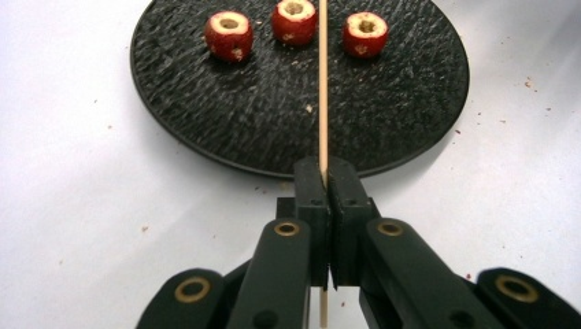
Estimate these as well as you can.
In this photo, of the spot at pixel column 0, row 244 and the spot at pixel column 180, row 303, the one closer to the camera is the spot at pixel column 180, row 303.
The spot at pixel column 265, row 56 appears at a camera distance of twenty centimetres.
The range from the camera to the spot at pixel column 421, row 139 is fifteen centimetres.
